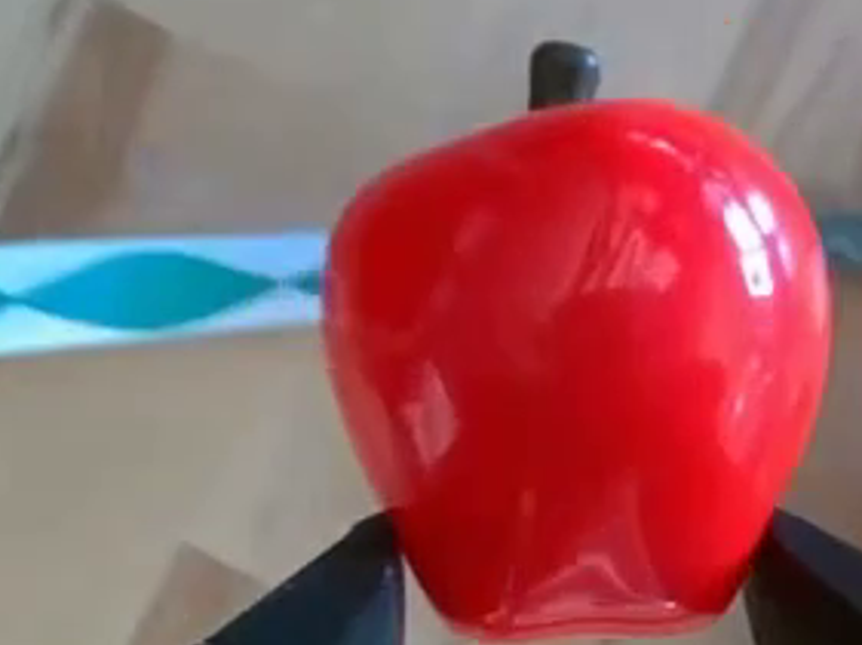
Prompt: In this gripper camera view, is the red apple too wide to fit between fingers that open to 27 millimetres? Reply YES or NO.
Response: YES

Prompt: Does the red apple have to move left or right to be centred horizontally in the picture?
Response: left

